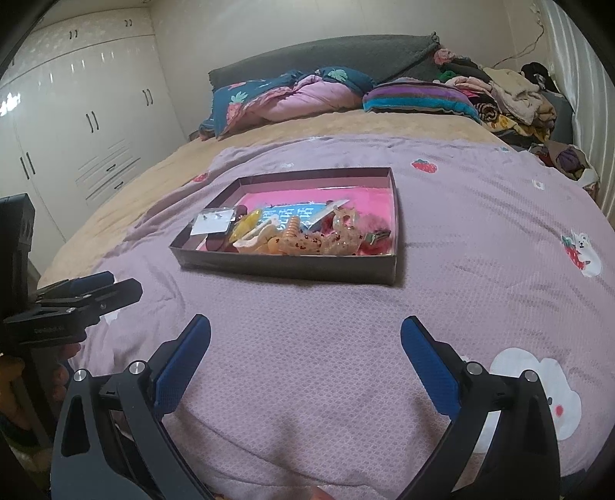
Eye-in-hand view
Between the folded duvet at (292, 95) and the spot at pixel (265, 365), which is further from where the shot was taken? the folded duvet at (292, 95)
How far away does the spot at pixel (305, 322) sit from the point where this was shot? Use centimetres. about 21.7 cm
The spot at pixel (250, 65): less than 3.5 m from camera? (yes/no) yes
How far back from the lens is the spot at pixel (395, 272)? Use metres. about 0.240 m
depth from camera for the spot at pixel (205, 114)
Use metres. about 2.206 m
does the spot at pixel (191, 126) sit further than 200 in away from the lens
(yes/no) no
